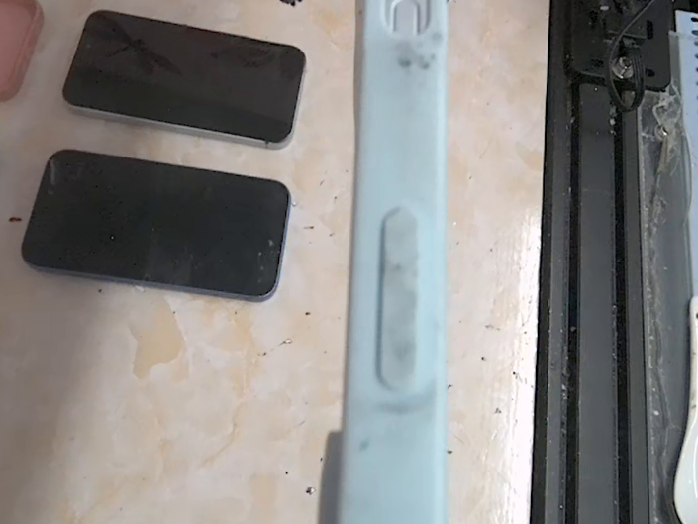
camera fixed. does the bare black phone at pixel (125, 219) move left or right to get centred horizontally?
right
Would you say the bare black phone is narrower than 130 mm?
Yes.
